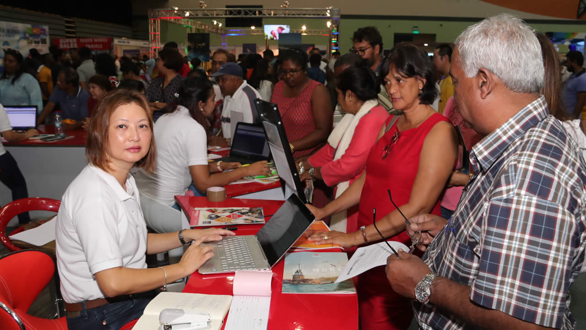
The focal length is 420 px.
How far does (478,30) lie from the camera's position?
101 cm

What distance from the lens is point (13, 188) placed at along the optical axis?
4.27 m

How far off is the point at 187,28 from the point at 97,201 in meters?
16.7

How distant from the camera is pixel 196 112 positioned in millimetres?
2900

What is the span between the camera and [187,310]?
1240 mm

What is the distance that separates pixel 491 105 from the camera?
39.1 inches

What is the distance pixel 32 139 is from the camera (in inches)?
180

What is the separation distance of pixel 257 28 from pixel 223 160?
15.1 metres

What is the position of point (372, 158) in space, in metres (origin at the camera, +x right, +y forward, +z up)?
(0.37, 1.94, 0.03)

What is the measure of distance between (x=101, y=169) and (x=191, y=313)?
0.68 m

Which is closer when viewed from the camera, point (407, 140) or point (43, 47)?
point (407, 140)

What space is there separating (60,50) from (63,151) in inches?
238

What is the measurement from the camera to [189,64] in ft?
43.5

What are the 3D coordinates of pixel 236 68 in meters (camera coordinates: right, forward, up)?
(-0.60, 4.36, 1.00)

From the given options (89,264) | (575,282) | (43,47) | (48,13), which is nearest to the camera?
(89,264)

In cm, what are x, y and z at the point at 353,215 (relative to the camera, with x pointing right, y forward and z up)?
(37, 255, -31)

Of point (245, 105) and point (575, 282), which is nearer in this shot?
point (575, 282)

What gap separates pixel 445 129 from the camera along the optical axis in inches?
67.3

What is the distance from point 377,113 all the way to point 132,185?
1410 millimetres

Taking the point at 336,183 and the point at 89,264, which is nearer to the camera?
the point at 89,264

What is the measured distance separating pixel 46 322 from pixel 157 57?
11.2 metres

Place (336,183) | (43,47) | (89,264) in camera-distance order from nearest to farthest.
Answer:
(89,264)
(336,183)
(43,47)

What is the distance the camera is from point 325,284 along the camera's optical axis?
148 centimetres
